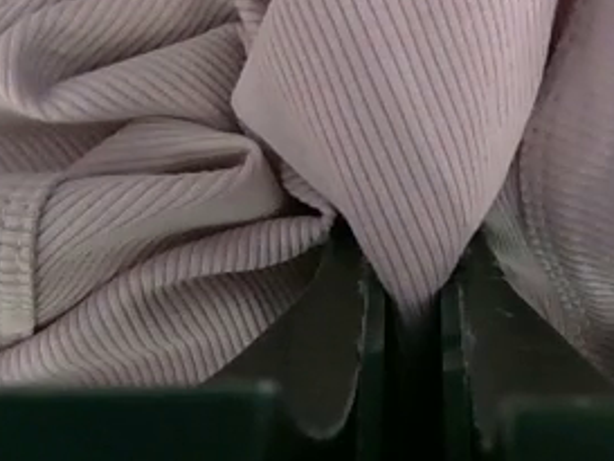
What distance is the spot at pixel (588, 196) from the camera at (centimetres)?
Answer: 12.0 cm
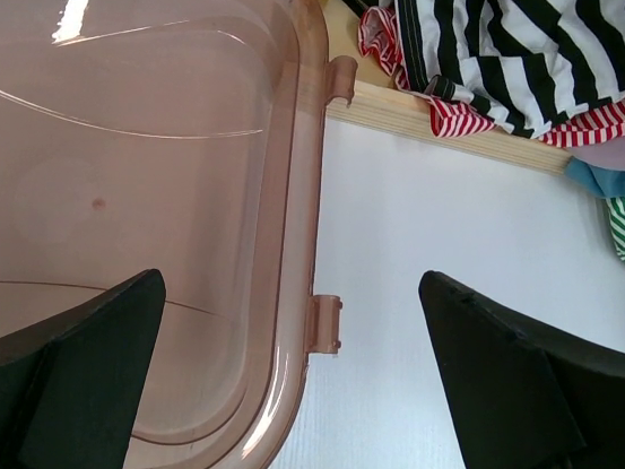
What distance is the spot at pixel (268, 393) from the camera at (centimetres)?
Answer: 27.6 cm
